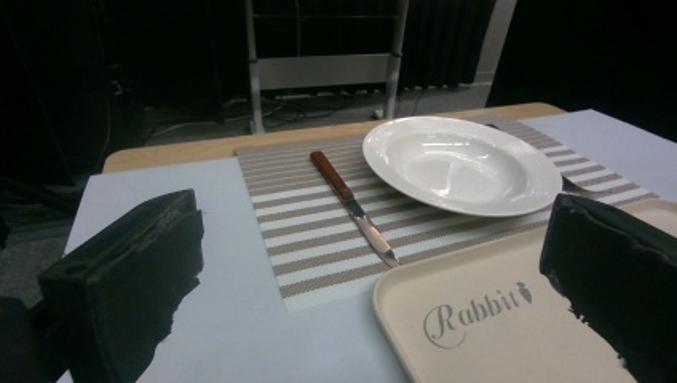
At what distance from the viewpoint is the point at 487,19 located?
2465mm

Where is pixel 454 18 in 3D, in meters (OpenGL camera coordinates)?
(0.793, 1.194, -2.367)

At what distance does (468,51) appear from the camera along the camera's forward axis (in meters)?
2.571

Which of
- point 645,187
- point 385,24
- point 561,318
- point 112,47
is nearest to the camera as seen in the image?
point 561,318

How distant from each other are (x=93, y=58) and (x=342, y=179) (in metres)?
1.156

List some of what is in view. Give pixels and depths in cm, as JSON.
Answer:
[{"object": "white plate", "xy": [462, 163], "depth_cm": 42.9}, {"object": "beige tray", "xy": [478, 327], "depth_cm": 24.5}, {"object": "knife", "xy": [353, 206], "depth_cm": 35.0}, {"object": "striped placemat", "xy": [320, 232], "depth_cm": 32.3}]

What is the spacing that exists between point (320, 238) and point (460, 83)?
2722 millimetres

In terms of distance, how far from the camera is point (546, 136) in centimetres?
52.9

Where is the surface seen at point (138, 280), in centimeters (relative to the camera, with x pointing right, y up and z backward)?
(-3.8, -1.6, -6.4)

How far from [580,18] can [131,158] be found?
1.325 meters

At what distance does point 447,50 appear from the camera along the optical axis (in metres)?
2.483

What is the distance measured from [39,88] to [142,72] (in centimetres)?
66.8

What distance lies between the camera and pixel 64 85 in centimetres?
111.6

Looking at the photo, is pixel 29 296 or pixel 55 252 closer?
pixel 29 296

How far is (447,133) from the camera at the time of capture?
0.454 metres

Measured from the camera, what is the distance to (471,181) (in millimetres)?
398

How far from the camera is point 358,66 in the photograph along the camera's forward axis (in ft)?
5.843

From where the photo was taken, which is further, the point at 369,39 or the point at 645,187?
the point at 369,39
